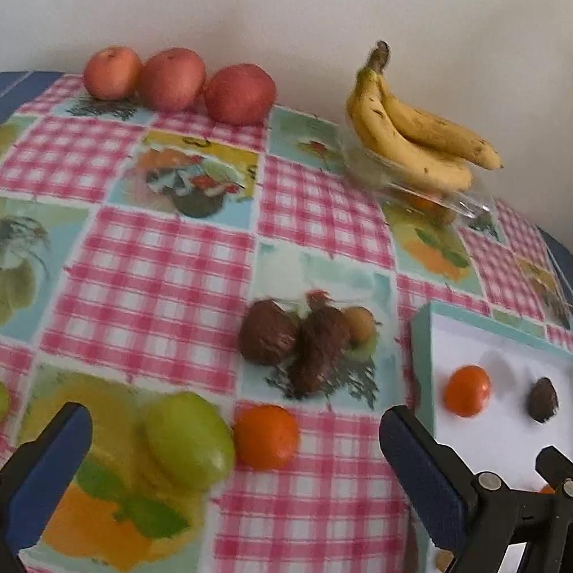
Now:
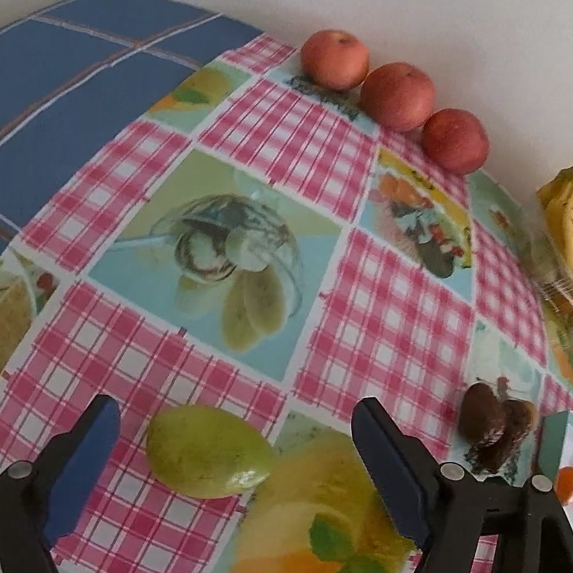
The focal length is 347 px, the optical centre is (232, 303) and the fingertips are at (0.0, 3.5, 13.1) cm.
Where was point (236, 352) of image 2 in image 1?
out of view
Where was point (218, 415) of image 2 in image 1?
out of view
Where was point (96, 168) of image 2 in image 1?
out of view
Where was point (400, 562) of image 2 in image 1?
[198, 505]
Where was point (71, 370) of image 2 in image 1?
out of view
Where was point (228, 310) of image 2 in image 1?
out of view
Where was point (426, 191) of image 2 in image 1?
[197, 150]
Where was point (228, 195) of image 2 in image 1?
[0, 219]
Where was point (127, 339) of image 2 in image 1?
out of view
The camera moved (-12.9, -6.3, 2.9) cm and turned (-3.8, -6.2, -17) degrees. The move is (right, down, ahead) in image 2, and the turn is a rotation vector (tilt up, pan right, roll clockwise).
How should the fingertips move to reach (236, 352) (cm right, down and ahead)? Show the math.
In image 1: out of view, so can't triangulate
Estimated depth ~ 17.3 cm
Right of the camera = (x - centre x) * depth / focal length = (236 - 232) * 17.3 / 347 = 0.2 cm
Down from the camera = (y - centre y) * depth / focal length = (352 - 303) * 17.3 / 347 = 2.4 cm
Offset = (right, down, depth) - fingertips = (0.2, 2.4, 17.3) - (0.0, 3.5, 13.1) = (0.2, -1.1, 4.2) cm
If I closed now, would that point be between the fingertips? no
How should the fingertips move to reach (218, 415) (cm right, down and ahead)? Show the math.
In image 1: out of view, so can't triangulate
Estimated depth ~ 13.1 cm
Right of the camera ~ -0.5 cm
Down from the camera ~ 4.4 cm
Offset = (right, down, depth) - fingertips = (-0.5, 4.4, 13.1) - (0.0, 3.5, 13.1) = (-0.5, 0.9, 0.0) cm
If I closed now, would that point be between the fingertips? yes
